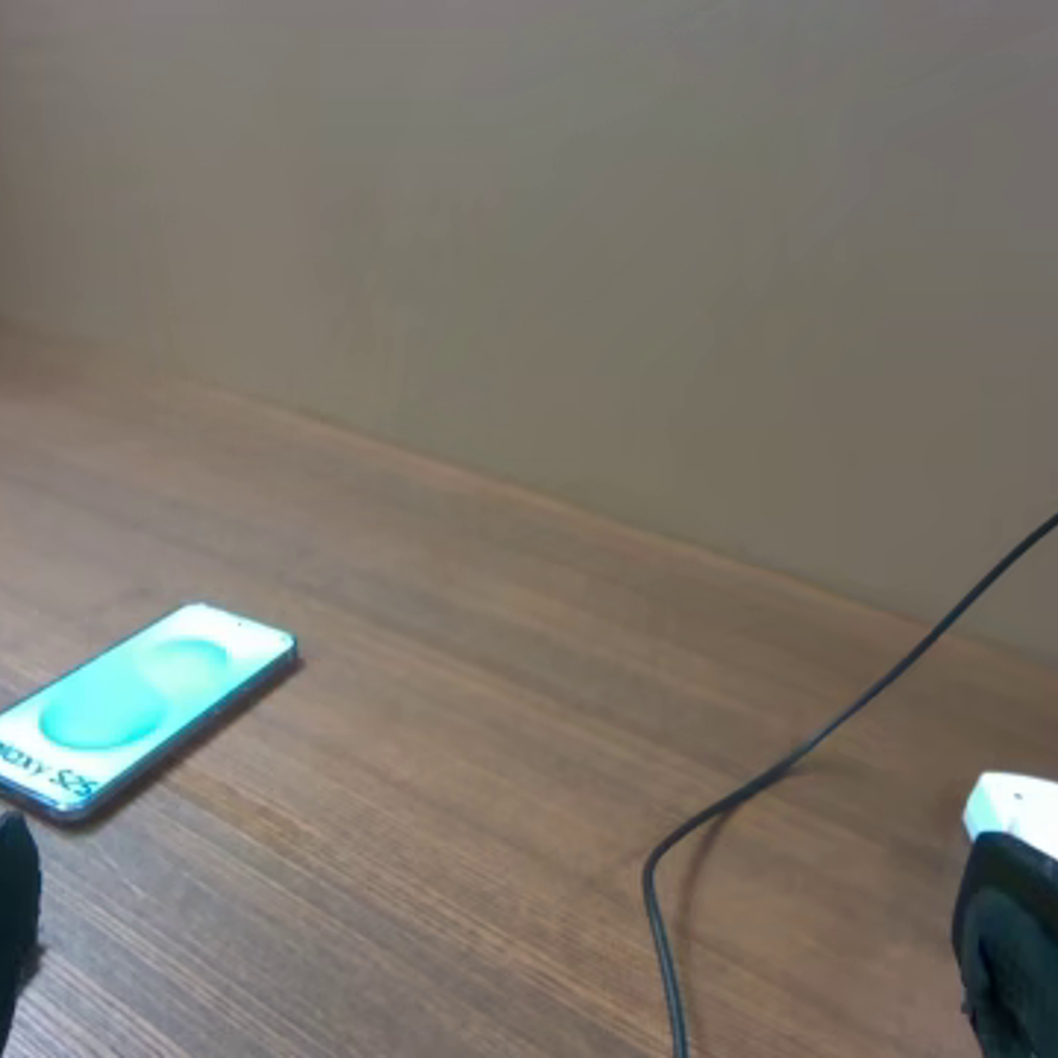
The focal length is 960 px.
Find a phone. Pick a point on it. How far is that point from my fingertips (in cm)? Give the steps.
Where the fingertips would meet: pixel (497, 876), depth ≈ 9.5 cm
Phone: pixel (74, 745), depth ≈ 36.9 cm
Ahead = object depth - fingertip depth = 36.9 - 9.5 = 27.4 cm
Right of the fingertips ≈ -16.5 cm
Down from the fingertips ≈ 5.0 cm
Total distance = sqrt(ahead^2 + right^2 + down^2) = sqrt(27.4^2 + (-16.5)^2 + 5.0^2) = 32.4 cm
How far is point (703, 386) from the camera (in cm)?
61.1
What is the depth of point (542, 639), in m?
0.505
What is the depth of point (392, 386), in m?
0.732
